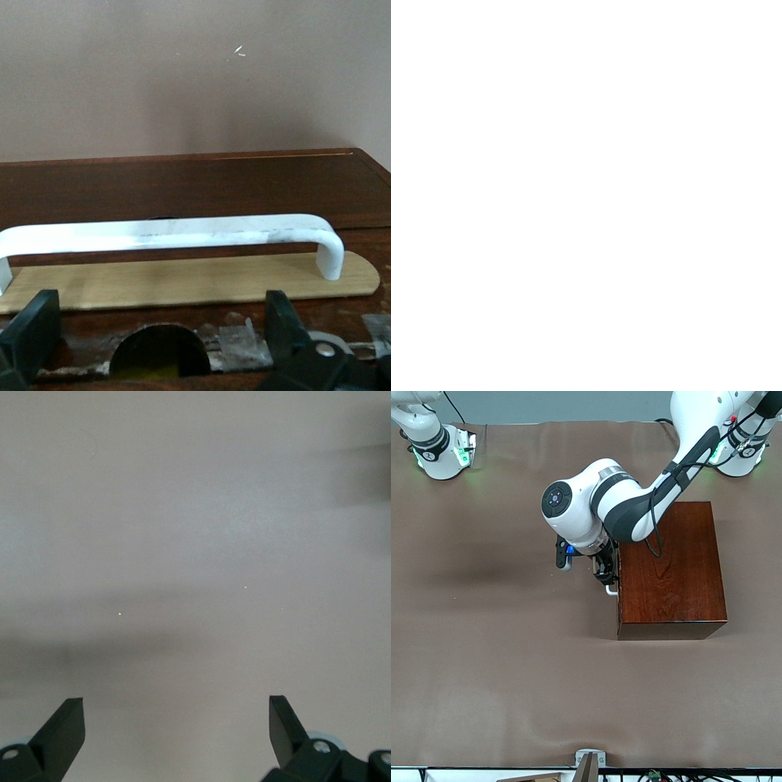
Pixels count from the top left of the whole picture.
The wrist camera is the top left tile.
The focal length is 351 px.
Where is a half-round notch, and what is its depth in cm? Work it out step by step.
Location: (155, 360)
Endpoints: (112, 356), (205, 347)
Size in the image = √((205 - 112)² + (356 - 347)²) = 93 px
Physical size ≈ 3.7 cm
Depth = focal length · physical size / size in the image = 351 · 3.7 / 93 = 14.0 cm
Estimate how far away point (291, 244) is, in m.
0.190
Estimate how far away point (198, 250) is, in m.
0.189
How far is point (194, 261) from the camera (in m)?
0.180
